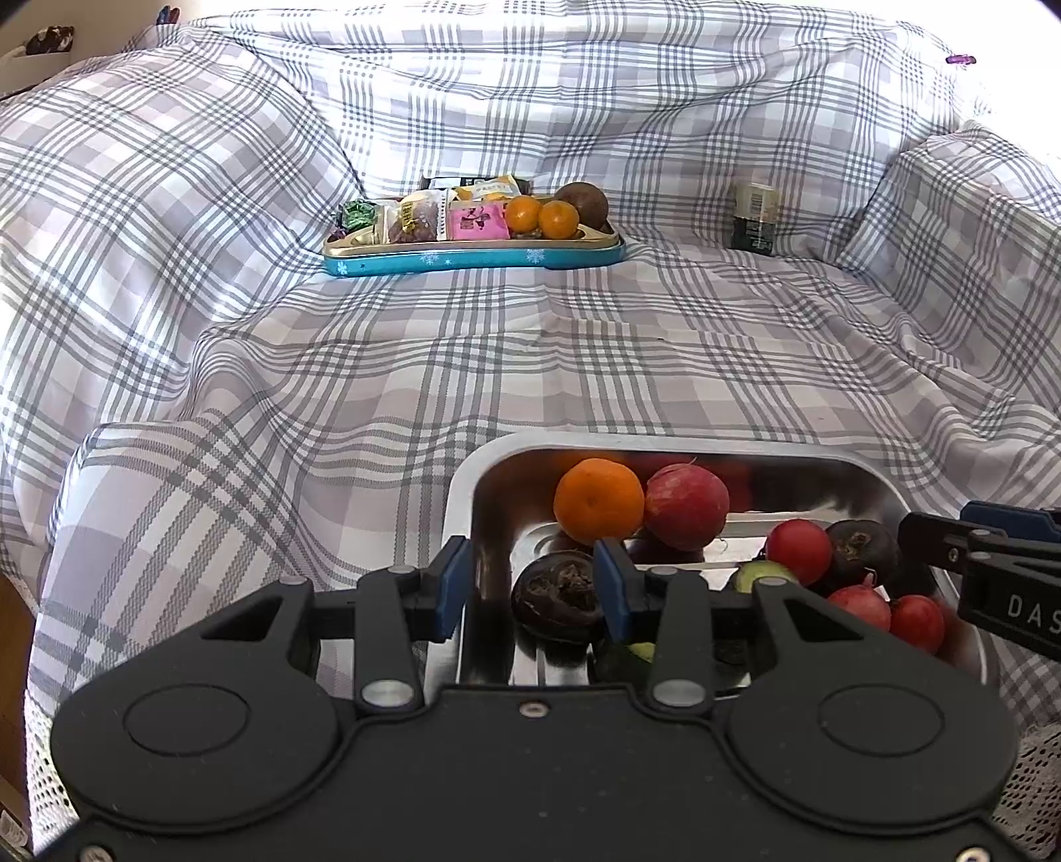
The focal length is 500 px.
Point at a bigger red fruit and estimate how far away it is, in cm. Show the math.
Position in the image: (686, 506)
Opposite edges: (669, 547), (699, 467)
Size in the image = √((699 − 669)² + (547 − 467)²) = 85 px
Real size ≈ 4.0 cm
Distance from the camera = focal length × real size / size in the image = 500 × 4.0 / 85 = 23.5 cm
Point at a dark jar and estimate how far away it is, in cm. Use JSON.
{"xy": [755, 217], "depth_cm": 52.8}
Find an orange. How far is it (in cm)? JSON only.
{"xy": [599, 500], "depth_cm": 21.5}
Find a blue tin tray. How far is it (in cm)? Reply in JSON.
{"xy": [464, 256], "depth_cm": 43.6}
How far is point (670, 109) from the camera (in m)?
0.50
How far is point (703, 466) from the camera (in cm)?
24.5
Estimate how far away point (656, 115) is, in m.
0.50
